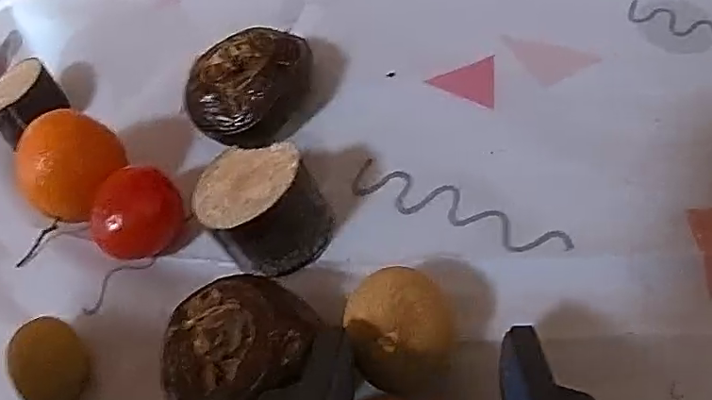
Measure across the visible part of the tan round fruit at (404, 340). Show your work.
Physical size ~ 2.8 cm
Edges: (381, 269), (420, 388)
Size in pixels = sqrt((420 - 381)**2 + (388 - 269)**2) = 125 px
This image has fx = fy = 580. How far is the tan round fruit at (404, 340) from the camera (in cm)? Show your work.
Depth = focal length * physical size / size in pixels = 580 * 2.8 / 125 = 13.0 cm
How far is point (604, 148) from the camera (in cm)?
16.7
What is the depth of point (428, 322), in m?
0.119
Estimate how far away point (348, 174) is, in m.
0.177
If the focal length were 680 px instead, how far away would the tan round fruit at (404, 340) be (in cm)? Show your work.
Depth = focal length * physical size / size in pixels = 680 * 2.8 / 125 = 15.2 cm
